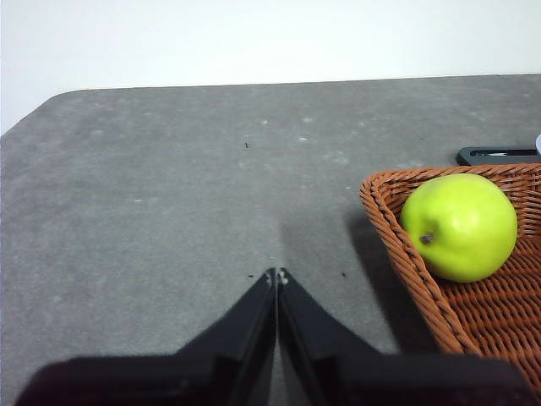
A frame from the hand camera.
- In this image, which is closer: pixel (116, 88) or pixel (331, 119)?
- It's pixel (331, 119).
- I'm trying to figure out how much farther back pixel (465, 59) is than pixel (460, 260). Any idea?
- That's about 20.3 inches.
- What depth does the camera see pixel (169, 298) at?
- The depth is 11.1 inches.
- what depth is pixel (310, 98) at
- 26.1 inches.
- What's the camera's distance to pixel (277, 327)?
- The depth is 4.7 inches.
